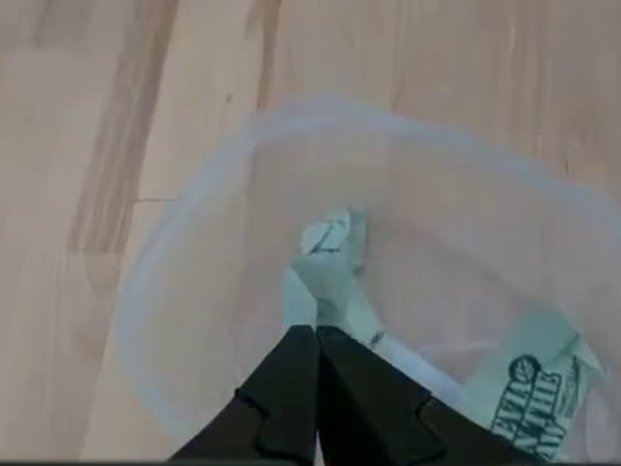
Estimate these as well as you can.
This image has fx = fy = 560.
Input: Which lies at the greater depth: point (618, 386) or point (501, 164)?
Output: point (501, 164)
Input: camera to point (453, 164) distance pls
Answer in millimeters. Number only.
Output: 185
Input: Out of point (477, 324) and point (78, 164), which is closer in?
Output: point (477, 324)
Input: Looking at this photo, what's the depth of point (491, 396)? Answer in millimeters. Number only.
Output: 154
